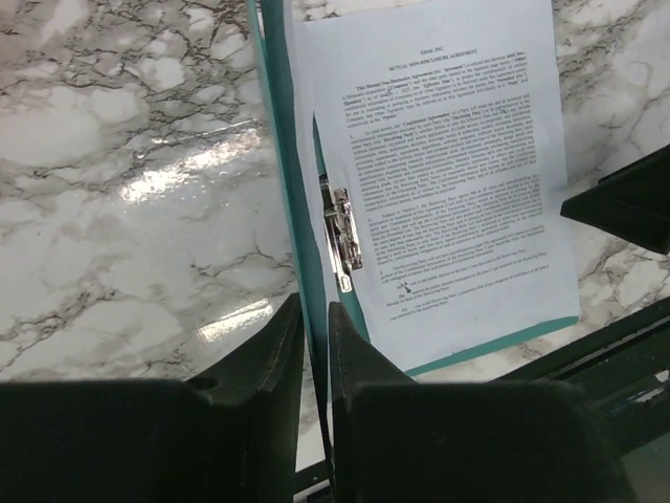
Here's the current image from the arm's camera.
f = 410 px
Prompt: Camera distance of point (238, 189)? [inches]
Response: The z-distance from the camera to point (238, 189) is 13 in.

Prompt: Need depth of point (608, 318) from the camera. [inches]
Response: The distance between the lens and point (608, 318) is 16 in.

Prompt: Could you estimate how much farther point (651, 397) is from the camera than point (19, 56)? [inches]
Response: The camera's distance to point (651, 397) is greater than its distance to point (19, 56) by 7 in.

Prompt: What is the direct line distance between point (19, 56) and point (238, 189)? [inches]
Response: The 3D distance between point (19, 56) and point (238, 189) comes to 7 in.

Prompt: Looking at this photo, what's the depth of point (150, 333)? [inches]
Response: The z-distance from the camera to point (150, 333) is 13 in.

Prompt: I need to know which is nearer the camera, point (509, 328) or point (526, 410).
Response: Of point (509, 328) and point (526, 410), the lower depth value goes to point (526, 410).

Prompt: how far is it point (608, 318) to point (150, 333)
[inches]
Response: Taking depth into account, point (608, 318) and point (150, 333) are 17 in apart.

